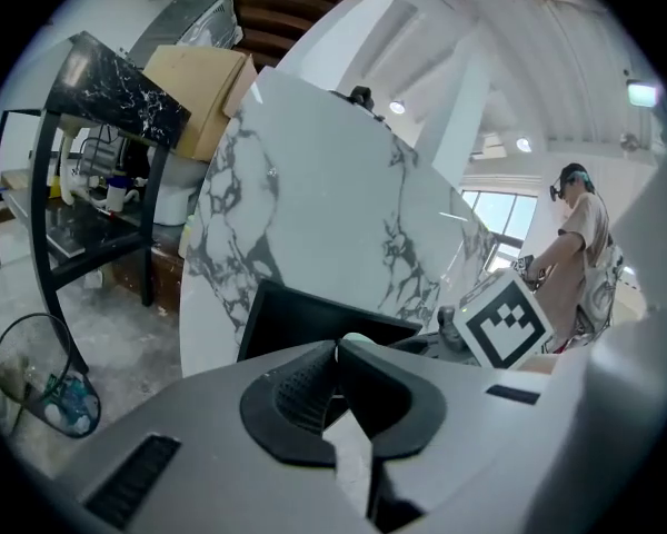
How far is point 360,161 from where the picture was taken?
0.512ft

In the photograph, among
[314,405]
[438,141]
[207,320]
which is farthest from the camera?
[438,141]

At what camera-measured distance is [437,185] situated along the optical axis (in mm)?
183

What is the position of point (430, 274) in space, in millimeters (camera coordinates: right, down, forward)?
(147, 12, 233)

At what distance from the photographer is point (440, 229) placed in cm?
20.8

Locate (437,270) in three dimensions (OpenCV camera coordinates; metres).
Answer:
(0.160, 0.007, 0.234)

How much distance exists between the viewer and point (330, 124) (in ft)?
0.444

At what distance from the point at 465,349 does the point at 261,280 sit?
0.208 m

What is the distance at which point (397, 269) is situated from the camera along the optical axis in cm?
21.5

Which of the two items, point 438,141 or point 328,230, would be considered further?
point 438,141

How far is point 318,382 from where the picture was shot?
0.282 feet

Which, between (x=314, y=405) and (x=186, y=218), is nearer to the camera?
(x=314, y=405)

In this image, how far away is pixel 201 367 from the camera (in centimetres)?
20.5

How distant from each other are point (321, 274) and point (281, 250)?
0.173ft

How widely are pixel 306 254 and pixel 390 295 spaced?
13.2 centimetres

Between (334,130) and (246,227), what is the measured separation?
132 mm

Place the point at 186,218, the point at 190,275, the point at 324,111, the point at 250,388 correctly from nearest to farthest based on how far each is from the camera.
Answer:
the point at 250,388
the point at 324,111
the point at 190,275
the point at 186,218

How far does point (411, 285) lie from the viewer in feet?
0.758

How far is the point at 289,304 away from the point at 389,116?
21.679 ft

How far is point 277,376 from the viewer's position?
0.065m

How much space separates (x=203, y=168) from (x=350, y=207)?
94.7cm

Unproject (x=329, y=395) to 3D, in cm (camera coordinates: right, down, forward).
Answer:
(-0.3, 8.5, 9.5)

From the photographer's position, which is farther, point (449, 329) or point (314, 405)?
point (449, 329)
